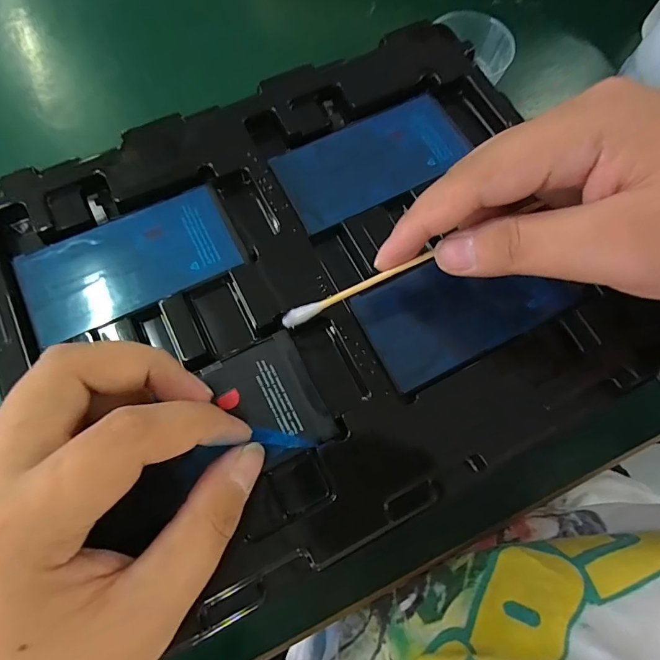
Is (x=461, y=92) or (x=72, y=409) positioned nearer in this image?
(x=72, y=409)

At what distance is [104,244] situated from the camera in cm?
19.8

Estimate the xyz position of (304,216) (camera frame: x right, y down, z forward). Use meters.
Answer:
(-0.012, -0.055, 0.206)

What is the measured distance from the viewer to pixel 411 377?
0.603ft

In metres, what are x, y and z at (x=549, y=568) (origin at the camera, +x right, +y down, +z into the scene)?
(0.101, 0.110, 0.197)

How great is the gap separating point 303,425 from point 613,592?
137 mm

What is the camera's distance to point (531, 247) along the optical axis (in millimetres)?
137

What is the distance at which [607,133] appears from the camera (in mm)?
120

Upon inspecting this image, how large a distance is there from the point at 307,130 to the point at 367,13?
0.402 m

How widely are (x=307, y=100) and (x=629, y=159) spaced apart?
0.528 ft

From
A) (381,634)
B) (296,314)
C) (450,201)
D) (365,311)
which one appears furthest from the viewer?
(381,634)

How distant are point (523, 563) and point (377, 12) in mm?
580

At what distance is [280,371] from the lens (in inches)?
7.16

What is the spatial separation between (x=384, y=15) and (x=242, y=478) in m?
0.573

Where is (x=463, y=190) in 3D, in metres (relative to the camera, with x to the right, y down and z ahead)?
(0.044, -0.046, 0.140)

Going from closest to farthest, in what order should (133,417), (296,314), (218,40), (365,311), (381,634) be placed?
1. (133,417)
2. (296,314)
3. (365,311)
4. (381,634)
5. (218,40)

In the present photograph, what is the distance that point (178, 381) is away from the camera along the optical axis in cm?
14.9

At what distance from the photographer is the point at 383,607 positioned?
25.7cm

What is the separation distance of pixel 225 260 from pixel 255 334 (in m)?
0.038

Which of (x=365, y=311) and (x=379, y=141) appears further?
(x=379, y=141)

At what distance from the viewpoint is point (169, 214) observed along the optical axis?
204mm

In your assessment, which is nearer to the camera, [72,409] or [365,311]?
[72,409]

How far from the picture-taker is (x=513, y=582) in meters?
0.208
